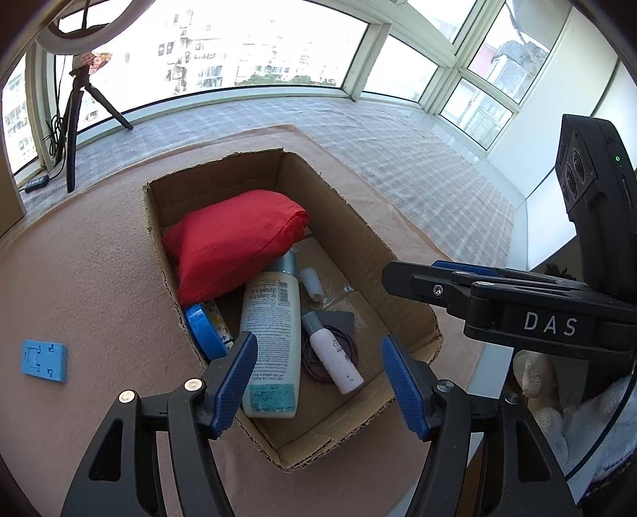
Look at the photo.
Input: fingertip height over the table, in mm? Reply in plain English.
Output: I'd estimate 81 millimetres.
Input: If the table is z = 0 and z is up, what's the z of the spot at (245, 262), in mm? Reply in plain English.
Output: Its height is 62 millimetres.
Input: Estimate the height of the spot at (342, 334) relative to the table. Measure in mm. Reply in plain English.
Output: It's 16 millimetres up.
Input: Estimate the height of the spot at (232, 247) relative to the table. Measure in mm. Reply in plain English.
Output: Its height is 67 millimetres.
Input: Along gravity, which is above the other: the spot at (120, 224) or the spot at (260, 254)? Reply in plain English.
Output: It's the spot at (260, 254).
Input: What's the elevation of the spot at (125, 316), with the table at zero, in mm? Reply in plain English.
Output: Its height is 0 millimetres.
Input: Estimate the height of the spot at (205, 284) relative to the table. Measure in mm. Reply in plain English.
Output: It's 58 millimetres up.
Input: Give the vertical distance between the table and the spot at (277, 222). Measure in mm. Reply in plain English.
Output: Its height is 71 millimetres.
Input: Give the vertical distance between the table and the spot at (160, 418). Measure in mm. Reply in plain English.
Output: Its height is 117 millimetres.
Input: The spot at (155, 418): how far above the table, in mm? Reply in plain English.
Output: It's 117 millimetres up.
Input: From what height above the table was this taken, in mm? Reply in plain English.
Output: The camera is at 203 millimetres.
